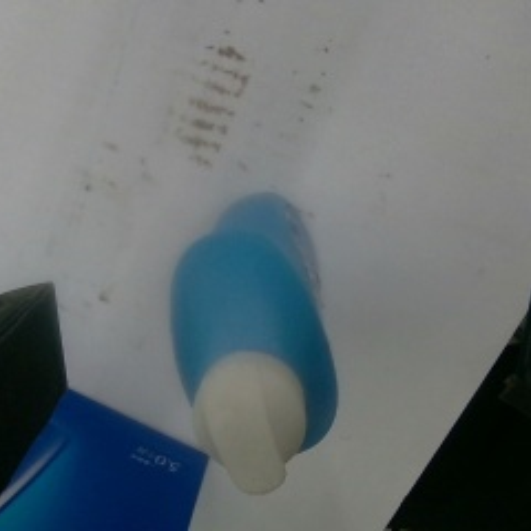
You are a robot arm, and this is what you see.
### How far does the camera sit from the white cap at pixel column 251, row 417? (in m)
0.127 m

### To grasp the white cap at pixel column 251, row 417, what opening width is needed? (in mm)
31 mm

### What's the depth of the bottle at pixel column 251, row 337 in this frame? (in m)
0.148 m

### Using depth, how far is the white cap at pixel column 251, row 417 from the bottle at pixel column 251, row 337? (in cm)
2.8 cm

